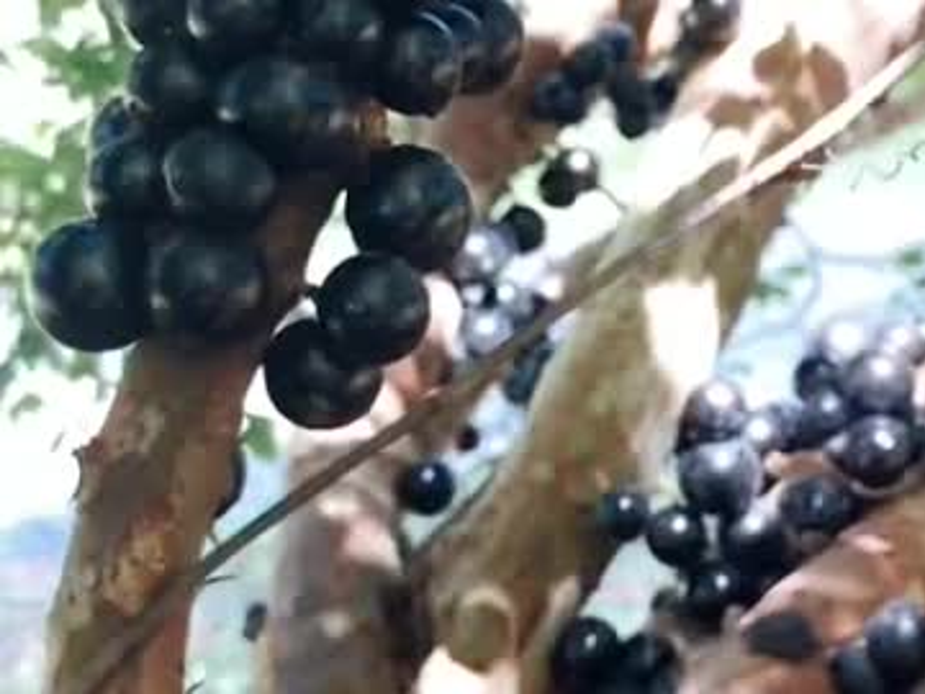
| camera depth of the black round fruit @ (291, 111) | 0.707 metres |
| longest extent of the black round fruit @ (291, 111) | 0.028 metres |
